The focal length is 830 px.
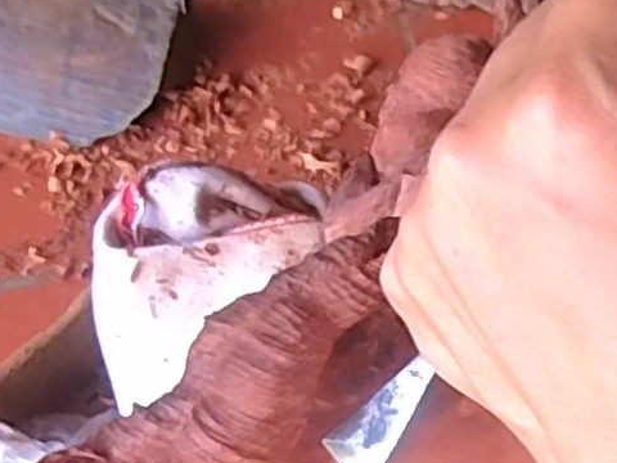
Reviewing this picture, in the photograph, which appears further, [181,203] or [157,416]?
[181,203]

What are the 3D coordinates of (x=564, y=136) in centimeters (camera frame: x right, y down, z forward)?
(4.2, -1.5, 13.5)

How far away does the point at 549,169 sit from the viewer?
13.6cm

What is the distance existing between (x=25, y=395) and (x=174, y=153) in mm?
258

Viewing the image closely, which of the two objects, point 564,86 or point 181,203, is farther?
point 181,203

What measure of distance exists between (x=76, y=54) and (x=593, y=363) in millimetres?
580

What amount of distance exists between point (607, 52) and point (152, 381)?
300 millimetres

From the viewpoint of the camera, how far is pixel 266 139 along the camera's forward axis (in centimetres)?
65.7

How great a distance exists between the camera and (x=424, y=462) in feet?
0.660

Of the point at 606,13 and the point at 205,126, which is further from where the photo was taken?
the point at 205,126

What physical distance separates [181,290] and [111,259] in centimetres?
3.6

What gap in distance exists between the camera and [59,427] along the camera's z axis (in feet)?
1.449

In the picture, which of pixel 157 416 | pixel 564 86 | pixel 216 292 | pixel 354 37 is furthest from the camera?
pixel 354 37

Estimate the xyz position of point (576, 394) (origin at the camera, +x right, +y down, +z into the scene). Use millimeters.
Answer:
(49, 30, 145)

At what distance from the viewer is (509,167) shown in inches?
5.54

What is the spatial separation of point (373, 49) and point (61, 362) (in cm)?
39.2

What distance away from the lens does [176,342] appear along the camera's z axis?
39.2 cm

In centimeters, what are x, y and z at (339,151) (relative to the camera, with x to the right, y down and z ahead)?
(2.5, -6.1, 64.8)

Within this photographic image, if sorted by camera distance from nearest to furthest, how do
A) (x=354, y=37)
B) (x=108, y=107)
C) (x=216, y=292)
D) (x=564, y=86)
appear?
1. (x=564, y=86)
2. (x=216, y=292)
3. (x=108, y=107)
4. (x=354, y=37)

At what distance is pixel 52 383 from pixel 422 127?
0.257 meters

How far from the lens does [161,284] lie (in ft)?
1.301

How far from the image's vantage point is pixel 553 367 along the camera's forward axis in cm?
14.7

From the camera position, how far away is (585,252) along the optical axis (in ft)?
0.448
